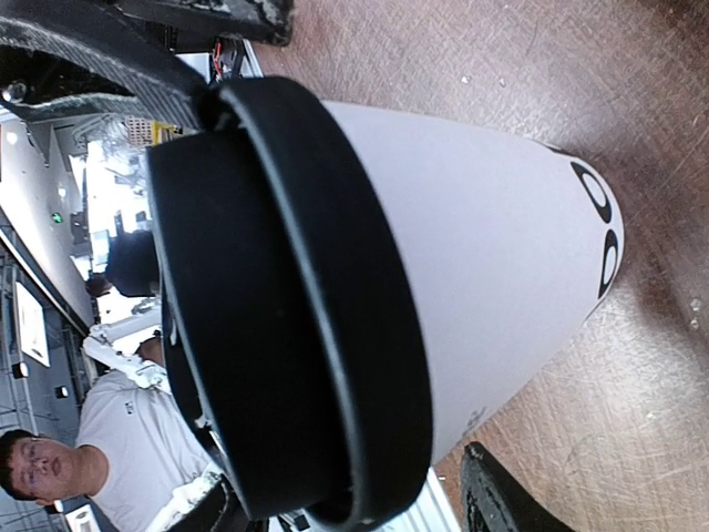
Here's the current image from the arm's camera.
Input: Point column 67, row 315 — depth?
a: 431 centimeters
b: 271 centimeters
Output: b
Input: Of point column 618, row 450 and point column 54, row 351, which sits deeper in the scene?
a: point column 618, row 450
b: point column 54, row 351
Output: b
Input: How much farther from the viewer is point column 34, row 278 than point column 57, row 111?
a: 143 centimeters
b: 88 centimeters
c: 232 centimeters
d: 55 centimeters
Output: c
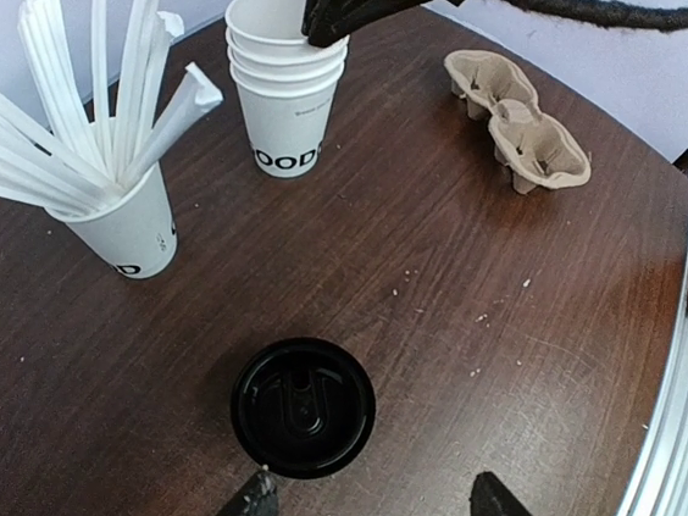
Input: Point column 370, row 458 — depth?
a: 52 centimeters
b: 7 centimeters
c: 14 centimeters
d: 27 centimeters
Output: d
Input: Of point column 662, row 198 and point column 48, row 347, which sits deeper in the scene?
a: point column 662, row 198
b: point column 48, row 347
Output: a
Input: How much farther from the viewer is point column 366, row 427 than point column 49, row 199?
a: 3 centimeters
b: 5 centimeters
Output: b
